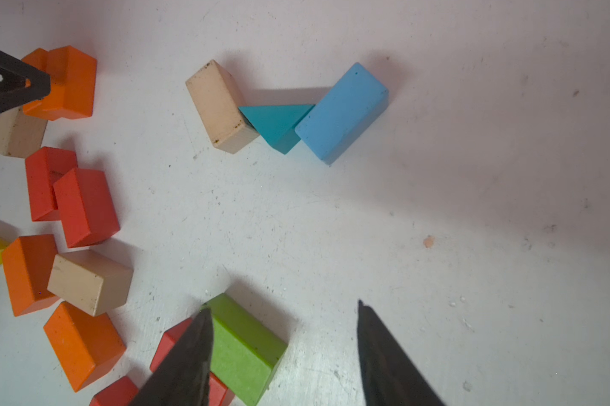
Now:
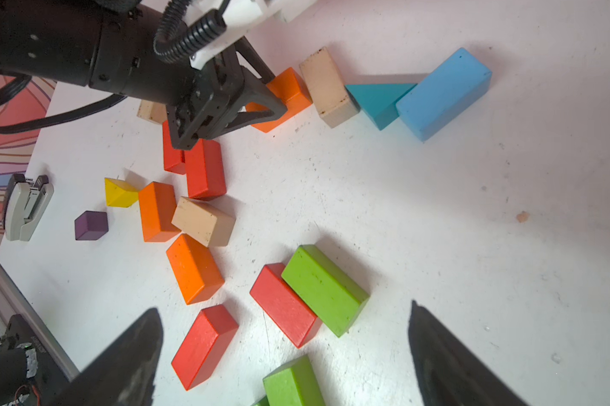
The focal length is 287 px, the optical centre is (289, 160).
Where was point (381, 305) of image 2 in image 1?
[300, 353]
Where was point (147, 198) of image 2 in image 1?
[13, 260]
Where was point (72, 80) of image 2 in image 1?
moved
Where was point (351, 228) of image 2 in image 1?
[262, 269]
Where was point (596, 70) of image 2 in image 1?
[484, 82]
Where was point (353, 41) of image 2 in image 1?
[249, 49]
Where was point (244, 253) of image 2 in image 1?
[146, 310]
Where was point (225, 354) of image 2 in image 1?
out of view
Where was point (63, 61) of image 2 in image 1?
moved
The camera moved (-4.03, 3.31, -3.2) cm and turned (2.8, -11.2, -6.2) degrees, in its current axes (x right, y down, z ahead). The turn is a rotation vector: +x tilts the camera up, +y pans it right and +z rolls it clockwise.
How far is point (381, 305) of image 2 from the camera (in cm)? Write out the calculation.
In image 1: (300, 353)
Lens distortion: small, but non-square pixels can throw off triangulation
Estimated depth ≈ 22.5 cm
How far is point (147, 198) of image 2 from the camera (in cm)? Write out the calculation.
In image 1: (13, 260)
Lens distortion: small
With the camera's turn undone = (13, 260) rotated by (-2.8, 11.2, 6.2) degrees = (94, 236)
Parallax in x = 94 - 147 = -53 px
Pixels from centre = 94 - 289 = -195 px
Depth = (focal length × move right - pixels from centre × move ahead) / parallax = (287 × (-4.03) - (-195) × (-3.2)) / (-53) = (-1156.61 - 624) / (-53) = -1780.61 / (-53) = 33.6 cm
